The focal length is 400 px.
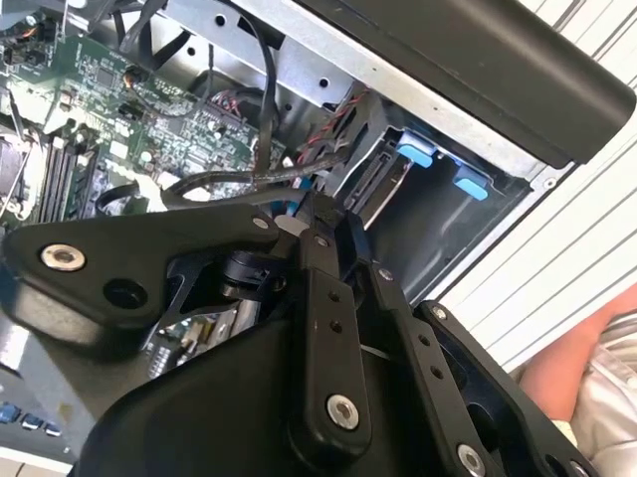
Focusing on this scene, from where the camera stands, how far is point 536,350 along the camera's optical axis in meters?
0.476

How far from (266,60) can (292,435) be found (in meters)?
0.188

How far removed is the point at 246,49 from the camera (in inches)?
8.03

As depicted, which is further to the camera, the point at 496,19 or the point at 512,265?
the point at 512,265

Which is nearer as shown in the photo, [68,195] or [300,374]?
[300,374]

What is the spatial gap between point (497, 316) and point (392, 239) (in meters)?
0.245

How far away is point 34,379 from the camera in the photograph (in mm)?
63

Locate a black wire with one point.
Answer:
(230, 180)

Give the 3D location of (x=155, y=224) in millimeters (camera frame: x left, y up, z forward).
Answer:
(36, 3, 87)

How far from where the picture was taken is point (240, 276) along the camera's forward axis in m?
0.105

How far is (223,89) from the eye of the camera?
29.9cm

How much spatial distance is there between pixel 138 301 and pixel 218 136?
254 mm

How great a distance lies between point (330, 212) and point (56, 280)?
0.098m

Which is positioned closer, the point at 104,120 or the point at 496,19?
the point at 496,19

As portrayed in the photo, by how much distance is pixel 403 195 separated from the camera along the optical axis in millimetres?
290

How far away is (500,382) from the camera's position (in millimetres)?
96

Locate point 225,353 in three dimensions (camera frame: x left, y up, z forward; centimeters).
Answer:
(1.7, -2.1, 7.3)

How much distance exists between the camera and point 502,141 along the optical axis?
157mm
